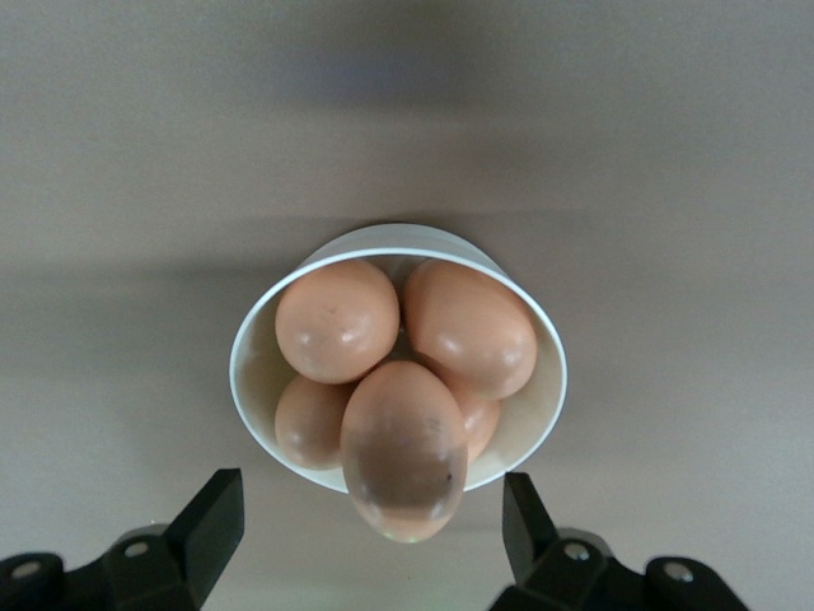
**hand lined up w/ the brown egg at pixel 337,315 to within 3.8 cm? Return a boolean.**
false

